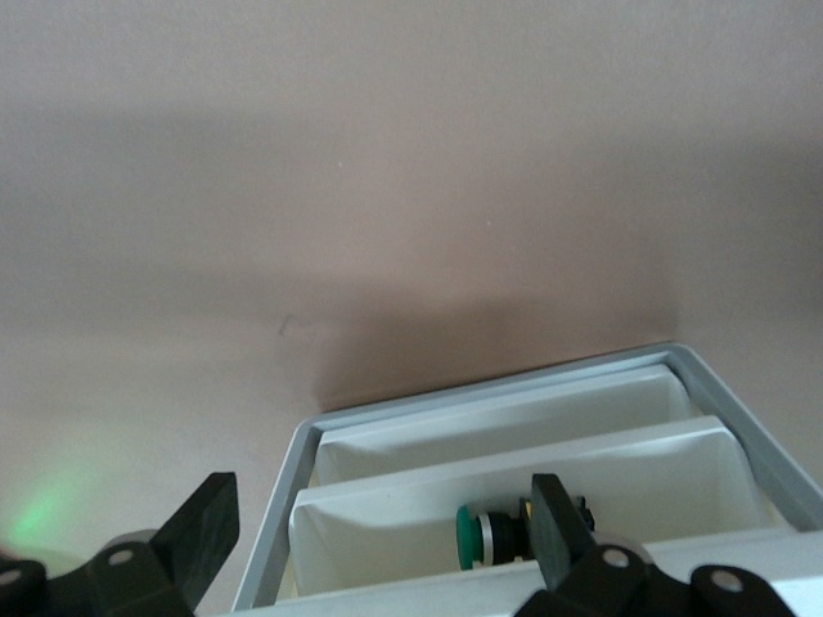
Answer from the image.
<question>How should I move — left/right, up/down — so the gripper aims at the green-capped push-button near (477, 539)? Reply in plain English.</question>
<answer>Shift 0.046 metres to the right and 0.077 metres down.</answer>
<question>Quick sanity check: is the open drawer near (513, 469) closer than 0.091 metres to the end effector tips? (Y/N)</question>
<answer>N</answer>
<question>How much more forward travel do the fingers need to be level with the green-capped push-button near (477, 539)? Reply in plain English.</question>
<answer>Around 0.113 metres forward.</answer>
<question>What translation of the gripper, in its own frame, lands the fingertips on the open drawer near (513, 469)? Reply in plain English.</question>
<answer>Measured from the fingertips in the gripper frame, the open drawer near (513, 469) lies 0.066 metres to the right, 0.038 metres down and 0.118 metres forward.</answer>
